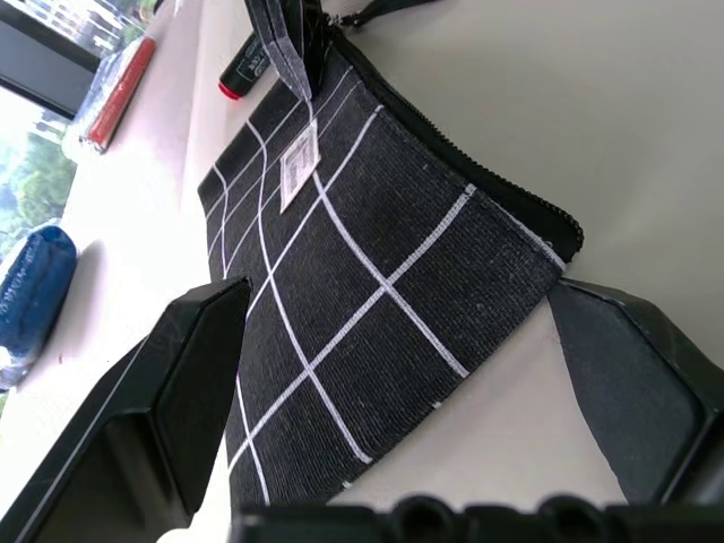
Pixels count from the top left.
What's the range from the camera to the surface at (198, 37)?
Its depth is about 0.428 m.

Camera distance of the marker at (240, 70)?
I'd say 0.278 m.

Measure how much further back the surface at (385, 24) is relative to the surface at (582, 382).
Looks like 0.107 m.

Is the surface at (184, 519) farther from the camera than the surface at (476, 61), or is it the other way around?
That's the surface at (476, 61).

Checking: how far is the surface at (476, 61) from the marker at (240, 70)?
Roughly 0.183 m.

How far is the surface at (253, 417) from me, looking through this camera?
0.151 m or so.

Depth estimate for the surface at (587, 338), please.
Approximately 0.081 m.

Estimate, in the real 3D scene, the distance from the surface at (385, 24) to the surface at (184, 519).
Close to 0.199 m.

